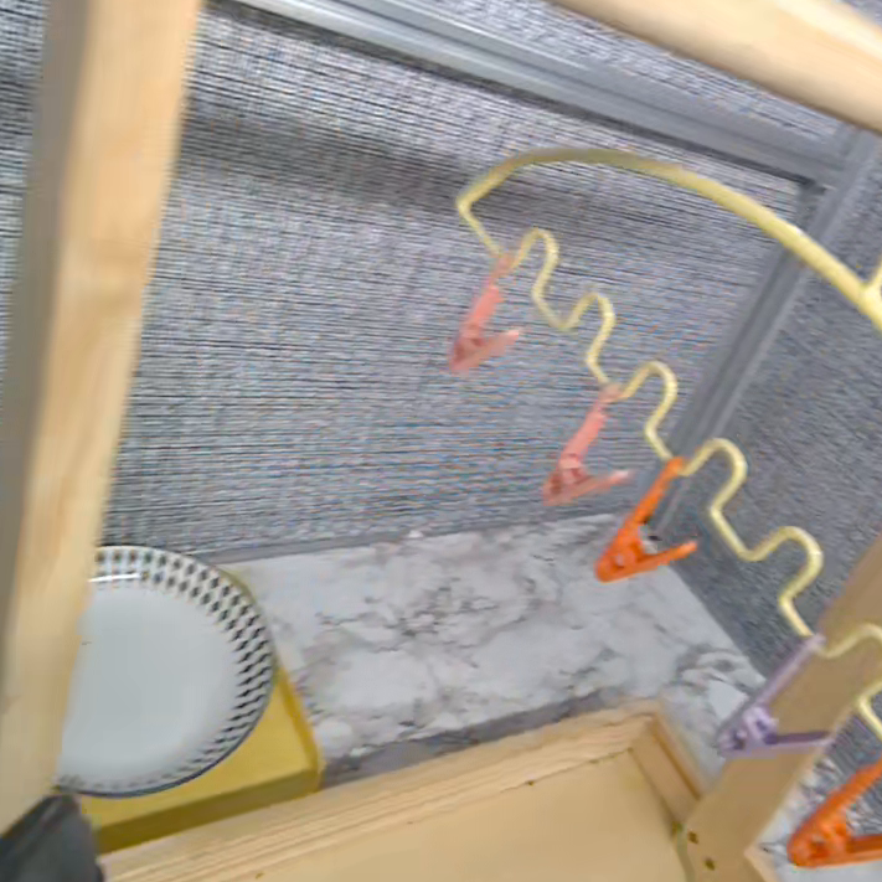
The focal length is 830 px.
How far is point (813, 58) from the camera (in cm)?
23.5
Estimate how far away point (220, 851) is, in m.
0.503
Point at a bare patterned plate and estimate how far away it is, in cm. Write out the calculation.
Pixel: (174, 675)
Edge pixels: (155, 790), (192, 558)
Size in pixels = sqrt((192 - 155)^2 + (790 - 558)^2) = 235 px
True size ≈ 16.7 cm
Distance = focal length * true size / size in pixels = 830 * 16.7 / 235 = 59.0 cm
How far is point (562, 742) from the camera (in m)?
0.673
